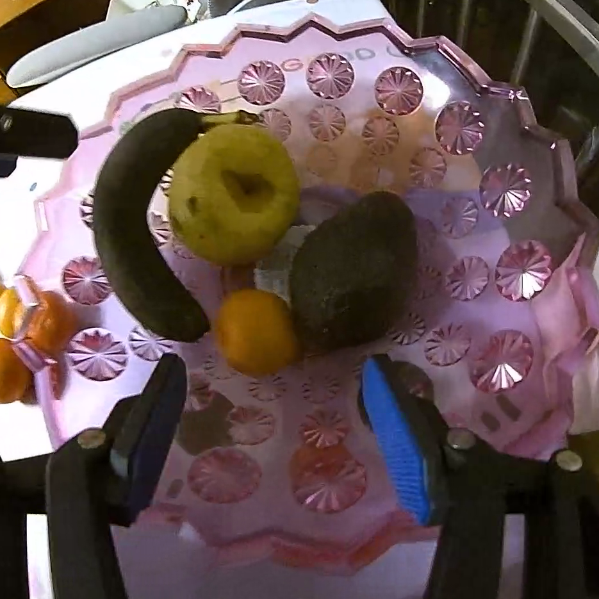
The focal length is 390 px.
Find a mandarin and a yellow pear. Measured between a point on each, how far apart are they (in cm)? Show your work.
Mandarin: pixel (257, 331), depth ≈ 17.1 cm
Yellow pear: pixel (234, 197), depth ≈ 18.2 cm
Offset in the image plane ≈ 6.2 cm
Depth offset = 18.2 − 17.1 = 1.1 cm
Total distance = √(offset in the image plane² + depth offset²) = √(6.2² + 1.1²) = 6.3 cm
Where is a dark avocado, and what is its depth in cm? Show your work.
Location: (355, 267)
Opposite edges: (341, 208), (368, 341)
Size in the image = √((368 − 341)² + (341 − 208)²) = 136 px
True size ≈ 6.0 cm
Depth = focal length × true size ÷ size in the image = 390 × 6.0 ÷ 136 = 17.2 cm
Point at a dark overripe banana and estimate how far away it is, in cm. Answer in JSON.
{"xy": [132, 229], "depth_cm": 18.6}
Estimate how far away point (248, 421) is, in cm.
16.8
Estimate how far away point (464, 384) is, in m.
0.145
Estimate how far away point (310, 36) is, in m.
0.210
